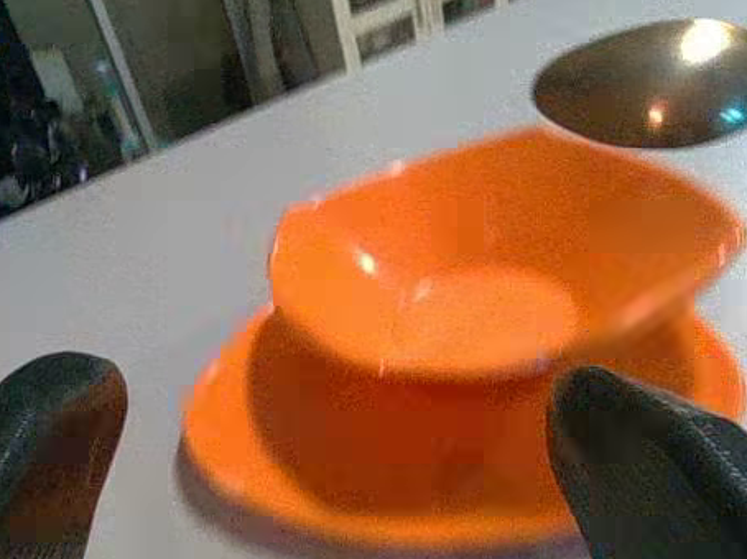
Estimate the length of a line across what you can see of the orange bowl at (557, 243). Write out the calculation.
Real size ≈ 16.8 cm
Opposite edges: (286, 317), (720, 199)
Apparent size = sqrt((720 - 286)^2 + (317 - 199)^2) = 450 px
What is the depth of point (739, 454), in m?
0.069
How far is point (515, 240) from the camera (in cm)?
33.7
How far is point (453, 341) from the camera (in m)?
0.309
